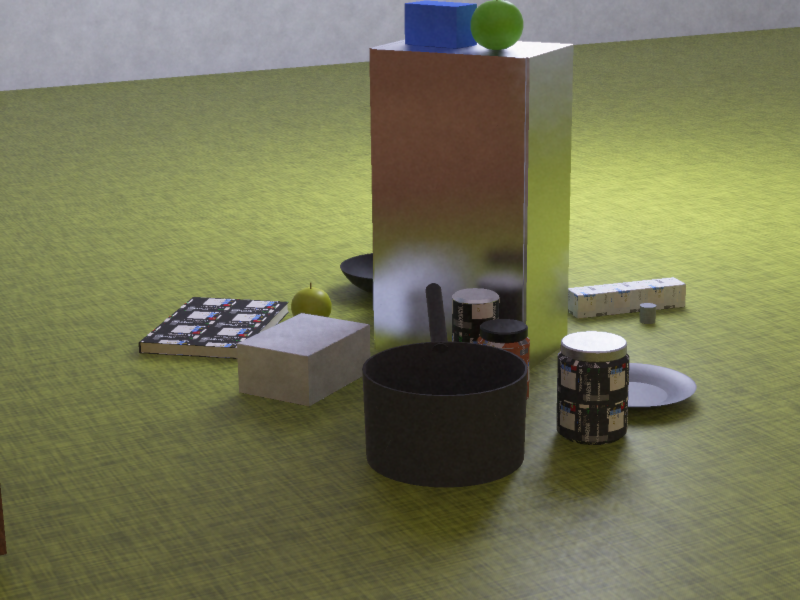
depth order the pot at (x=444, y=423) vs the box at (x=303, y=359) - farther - the box
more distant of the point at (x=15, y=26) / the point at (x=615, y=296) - the point at (x=15, y=26)
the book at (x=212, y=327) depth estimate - 231 cm
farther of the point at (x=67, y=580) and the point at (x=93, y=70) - the point at (x=93, y=70)
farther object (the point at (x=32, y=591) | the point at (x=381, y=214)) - the point at (x=381, y=214)
